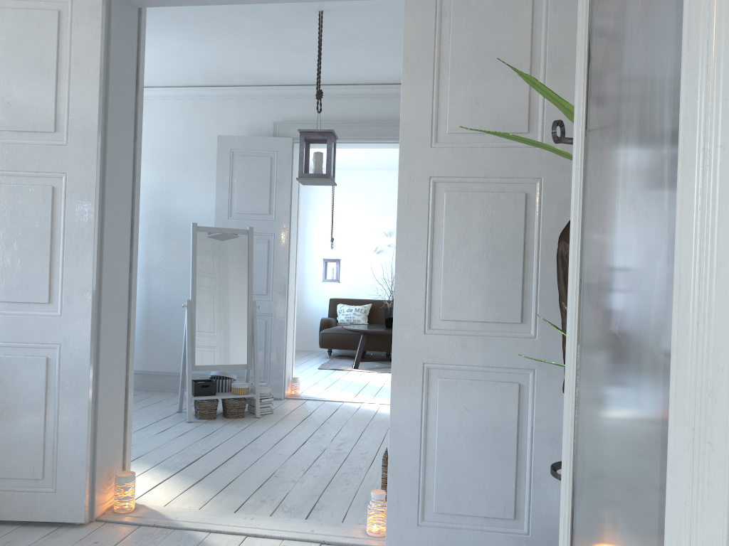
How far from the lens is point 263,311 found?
18.5ft

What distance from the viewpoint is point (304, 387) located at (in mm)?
6340

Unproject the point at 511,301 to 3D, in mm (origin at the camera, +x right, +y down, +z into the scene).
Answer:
(554, 62, 2379)

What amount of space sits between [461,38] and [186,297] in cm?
414

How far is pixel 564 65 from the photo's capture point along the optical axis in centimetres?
235

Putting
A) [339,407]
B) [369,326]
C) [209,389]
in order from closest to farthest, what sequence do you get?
[209,389] → [339,407] → [369,326]

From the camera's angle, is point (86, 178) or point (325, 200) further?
point (325, 200)

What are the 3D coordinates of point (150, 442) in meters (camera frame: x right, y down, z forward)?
(-1.37, 1.01, 4.04)

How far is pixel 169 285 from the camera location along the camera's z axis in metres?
5.89

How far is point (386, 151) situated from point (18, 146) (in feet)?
19.6

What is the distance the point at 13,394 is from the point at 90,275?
0.59m

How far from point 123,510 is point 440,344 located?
160 cm

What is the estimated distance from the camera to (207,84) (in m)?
5.70

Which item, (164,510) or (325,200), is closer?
(164,510)

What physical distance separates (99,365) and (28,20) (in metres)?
1.48

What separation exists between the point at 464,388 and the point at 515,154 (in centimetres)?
91

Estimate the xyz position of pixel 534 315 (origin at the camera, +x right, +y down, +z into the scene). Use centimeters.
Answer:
(64, 12, 237)

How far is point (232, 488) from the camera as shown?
322 cm

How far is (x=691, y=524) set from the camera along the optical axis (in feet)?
1.28

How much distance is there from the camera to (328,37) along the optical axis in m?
4.49

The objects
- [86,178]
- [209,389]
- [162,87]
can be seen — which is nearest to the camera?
[86,178]

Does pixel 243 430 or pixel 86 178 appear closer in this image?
pixel 86 178

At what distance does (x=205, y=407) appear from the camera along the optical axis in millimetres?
4743
